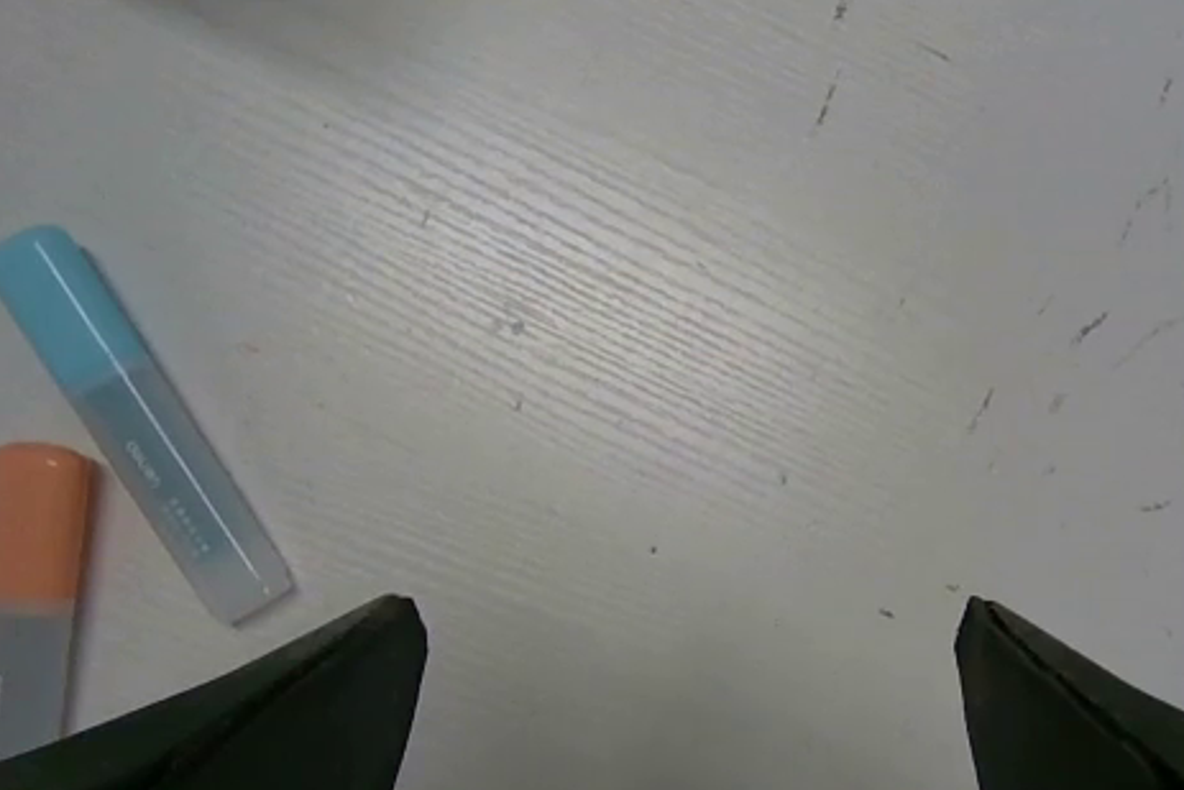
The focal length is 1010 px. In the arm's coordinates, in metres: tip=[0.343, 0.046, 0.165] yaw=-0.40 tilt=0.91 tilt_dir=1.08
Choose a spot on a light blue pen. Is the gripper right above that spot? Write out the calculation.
Light blue pen: pixel (47, 279)
Spot straight below the gripper: (658, 575)
Offset right in the picture ~ -0.165 m
Offset up in the picture ~ 0.080 m
Picture right, in the arm's axes = (cos(yaw), sin(yaw)) = (cos(-0.40), sin(-0.40)) = (0.921, -0.389)
Picture up, in the arm's axes = (-sin(yaw), cos(yaw)) = (0.389, 0.921)
Move = offset right * picture right + offset up * picture up = -0.165 * (0.921, -0.389) + 0.080 * (0.389, 0.921) = (-0.121, 0.138) m
New position = tip + move = (0.343, 0.046) + (-0.121, 0.138) = (0.222, 0.184) m
Distance to move = sqrt((-0.121)**2 + 0.138**2) = 0.184 m
Lined up (within 0.02 m)? 0.184 >= 0.02, so no
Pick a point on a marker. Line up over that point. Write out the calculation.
Marker: pixel (34, 522)
Spot straight below the gripper: (658, 575)
Offset right in the picture ~ -0.169 m
Offset up in the picture ~ 0.014 m
Picture right, in the arm's axes = (cos(yaw), sin(yaw)) = (cos(-0.40), sin(-0.40)) = (0.921, -0.389)
Picture up, in the arm's axes = (-sin(yaw), cos(yaw)) = (0.389, 0.921)
Move = offset right * picture right + offset up * picture up = -0.169 * (0.921, -0.389) + 0.014 * (0.389, 0.921) = (-0.150, 0.079) m
New position = tip + move = (0.343, 0.046) + (-0.150, 0.079) = (0.193, 0.125) m
Distance to move = sqrt((-0.150)**2 + 0.079**2) = 0.170 m
Already lined up (within 0.02 m)? 0.170 >= 0.02, so no
